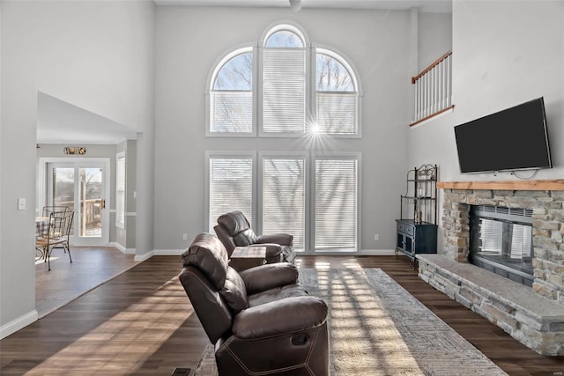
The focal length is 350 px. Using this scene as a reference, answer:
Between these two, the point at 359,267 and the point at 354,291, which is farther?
the point at 359,267

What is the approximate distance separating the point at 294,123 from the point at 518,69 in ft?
12.5

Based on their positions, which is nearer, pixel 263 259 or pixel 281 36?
pixel 263 259

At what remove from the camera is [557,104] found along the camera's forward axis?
317 centimetres

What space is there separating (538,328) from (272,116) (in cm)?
521

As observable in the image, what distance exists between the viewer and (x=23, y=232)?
10.8 ft

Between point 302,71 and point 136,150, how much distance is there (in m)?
3.61

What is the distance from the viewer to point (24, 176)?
3.31 metres

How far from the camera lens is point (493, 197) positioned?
4062mm

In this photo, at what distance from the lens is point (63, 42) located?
3842 mm

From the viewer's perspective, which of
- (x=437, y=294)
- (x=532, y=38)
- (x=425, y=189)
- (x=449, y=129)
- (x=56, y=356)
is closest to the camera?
(x=56, y=356)

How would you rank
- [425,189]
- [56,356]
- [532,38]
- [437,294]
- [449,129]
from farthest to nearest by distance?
1. [425,189]
2. [449,129]
3. [437,294]
4. [532,38]
5. [56,356]

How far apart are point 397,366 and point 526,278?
200 centimetres

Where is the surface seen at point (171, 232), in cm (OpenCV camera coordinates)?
(-214, 87, 670)

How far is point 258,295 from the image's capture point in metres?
2.77

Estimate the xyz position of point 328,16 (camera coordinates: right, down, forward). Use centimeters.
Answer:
(90, -335, 675)

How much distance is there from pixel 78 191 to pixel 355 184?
20.0ft

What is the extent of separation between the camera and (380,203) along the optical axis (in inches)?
266

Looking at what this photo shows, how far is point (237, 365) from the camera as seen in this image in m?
2.03

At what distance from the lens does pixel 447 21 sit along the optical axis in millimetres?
6805

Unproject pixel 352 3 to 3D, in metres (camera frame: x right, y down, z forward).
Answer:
(1.32, -3.49, 6.54)

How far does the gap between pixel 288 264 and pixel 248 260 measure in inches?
16.1

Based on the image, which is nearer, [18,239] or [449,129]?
[18,239]
